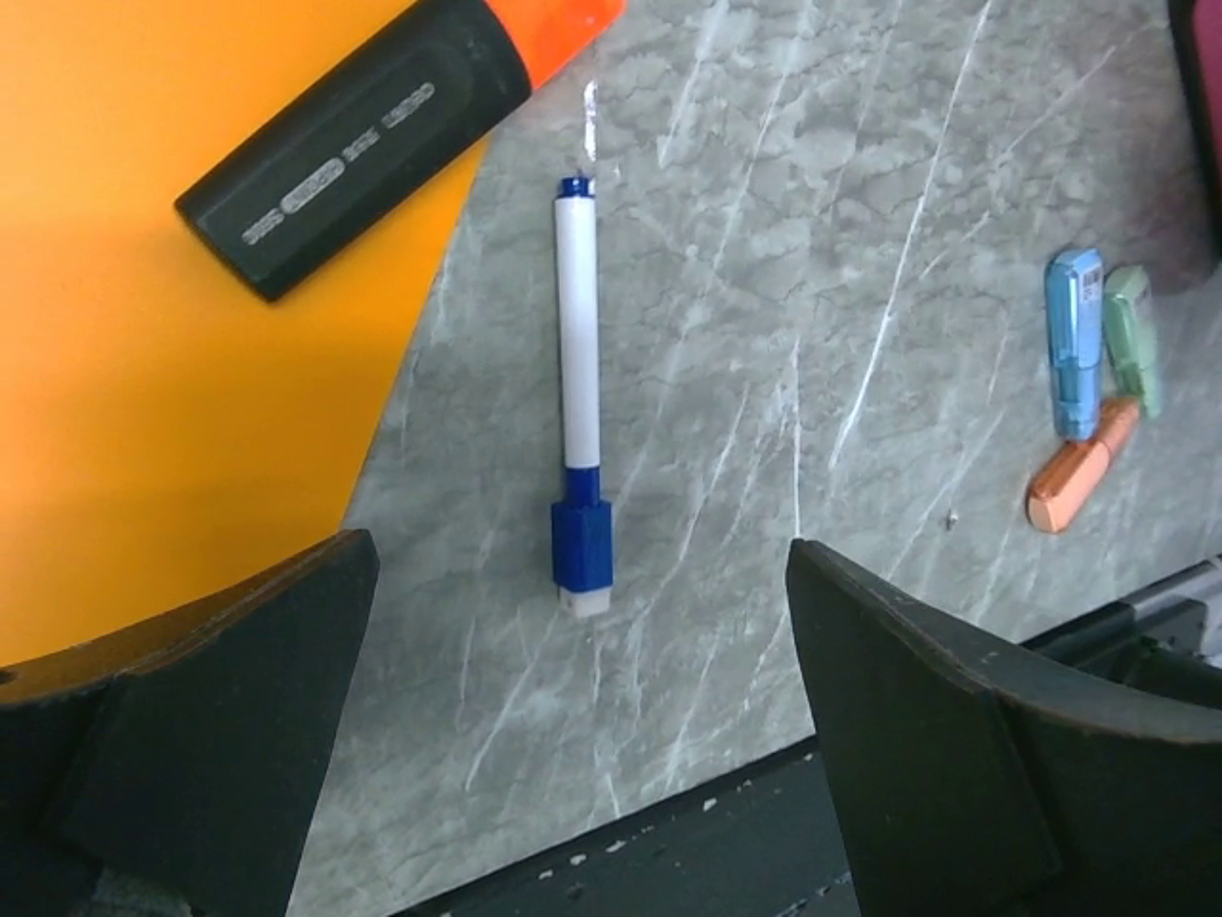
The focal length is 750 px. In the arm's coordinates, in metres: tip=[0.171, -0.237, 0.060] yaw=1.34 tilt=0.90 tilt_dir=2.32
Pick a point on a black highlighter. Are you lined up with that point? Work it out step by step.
Black highlighter: at (365, 125)
Going straight down, the gripper lands at: (475, 505)
Gap right in the picture ≈ -0.030 m
Gap up in the picture ≈ 0.082 m
Picture right, in the arm's axes = (cos(yaw), sin(yaw)) = (cos(1.34), sin(1.34)) = (0.229, 0.973)
Picture up, in the arm's axes = (-sin(yaw), cos(yaw)) = (-0.973, 0.229)
Move = gap right × picture right + gap up × picture up = -0.030 × (0.229, 0.973) + 0.082 × (-0.973, 0.229) = (-0.087, -0.010) m
Goal = tip + move = (0.171, -0.237) + (-0.087, -0.010) = (0.084, -0.247) m
Length of the move = √((-0.087)² + (-0.010)²) = 0.088 m
Lined up (within 0.02 m)? 0.088 ≥ 0.02, so no
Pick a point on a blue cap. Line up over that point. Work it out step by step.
Blue cap: at (583, 547)
Going straight down, the gripper lands at: (475, 505)
Gap right in the picture ≈ 0.024 m
Gap up in the picture ≈ -0.012 m
Picture right, in the arm's axes = (cos(yaw), sin(yaw)) = (cos(1.34), sin(1.34)) = (0.229, 0.973)
Picture up, in the arm's axes = (-sin(yaw), cos(yaw)) = (-0.973, 0.229)
Move = gap right × picture right + gap up × picture up = 0.024 × (0.229, 0.973) + (-0.012) × (-0.973, 0.229) = (0.017, 0.021) m
Goal = tip + move = (0.171, -0.237) + (0.017, 0.021) = (0.188, -0.216) m
Length of the move = √(0.017² + 0.021²) = 0.027 m
Lined up before the move (within 0.02 m)? 0.027 ≥ 0.02, so no
